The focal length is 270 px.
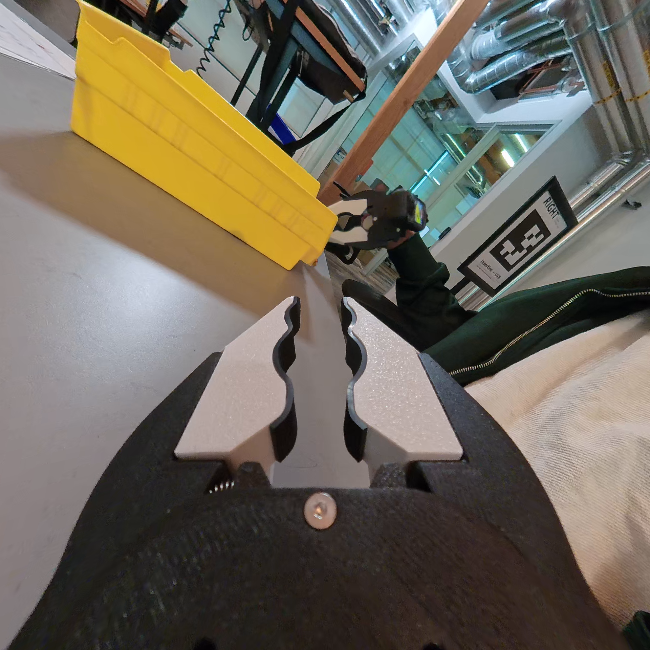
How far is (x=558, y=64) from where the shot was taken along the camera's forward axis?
2.70 meters

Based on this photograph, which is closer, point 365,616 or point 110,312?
point 365,616

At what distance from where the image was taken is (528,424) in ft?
0.90

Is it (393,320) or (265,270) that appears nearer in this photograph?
(265,270)

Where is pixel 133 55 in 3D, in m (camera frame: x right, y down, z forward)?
(-0.165, -0.233, 0.235)

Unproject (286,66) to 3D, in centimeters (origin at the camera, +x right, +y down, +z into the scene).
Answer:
(-19.0, -128.5, 135.7)

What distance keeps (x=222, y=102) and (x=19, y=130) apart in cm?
27.9

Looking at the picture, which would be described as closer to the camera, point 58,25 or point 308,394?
point 308,394

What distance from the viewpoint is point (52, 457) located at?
10.6 centimetres

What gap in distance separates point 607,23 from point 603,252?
1.51 metres

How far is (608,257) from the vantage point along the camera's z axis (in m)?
2.26

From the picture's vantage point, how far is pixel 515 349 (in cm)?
34.9

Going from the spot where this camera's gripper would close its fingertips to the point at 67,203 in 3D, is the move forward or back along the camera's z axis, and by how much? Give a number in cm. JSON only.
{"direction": "forward", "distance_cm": 5.1}

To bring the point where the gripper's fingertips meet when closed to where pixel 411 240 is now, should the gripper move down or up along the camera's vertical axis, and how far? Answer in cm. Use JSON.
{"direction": "up", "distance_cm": 13.9}

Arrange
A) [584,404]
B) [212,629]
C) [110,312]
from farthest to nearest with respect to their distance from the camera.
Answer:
[584,404], [110,312], [212,629]

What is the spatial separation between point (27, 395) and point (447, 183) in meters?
4.46

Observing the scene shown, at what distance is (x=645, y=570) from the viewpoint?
18.1 centimetres

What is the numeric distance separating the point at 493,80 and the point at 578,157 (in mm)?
1285

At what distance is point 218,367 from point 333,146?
205.72 inches

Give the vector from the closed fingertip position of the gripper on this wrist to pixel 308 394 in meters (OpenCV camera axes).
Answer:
(-0.014, 0.074, 0.079)

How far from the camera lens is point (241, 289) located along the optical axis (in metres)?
0.28

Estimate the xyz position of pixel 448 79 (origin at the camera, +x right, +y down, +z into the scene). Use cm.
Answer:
(152.5, -303.2, 336.2)

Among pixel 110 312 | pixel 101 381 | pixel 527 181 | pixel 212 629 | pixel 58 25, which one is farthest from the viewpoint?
pixel 527 181

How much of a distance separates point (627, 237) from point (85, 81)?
11.024 ft

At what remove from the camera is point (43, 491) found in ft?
0.32

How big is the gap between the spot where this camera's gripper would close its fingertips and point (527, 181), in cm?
343.4

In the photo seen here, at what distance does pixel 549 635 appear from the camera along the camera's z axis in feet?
0.12
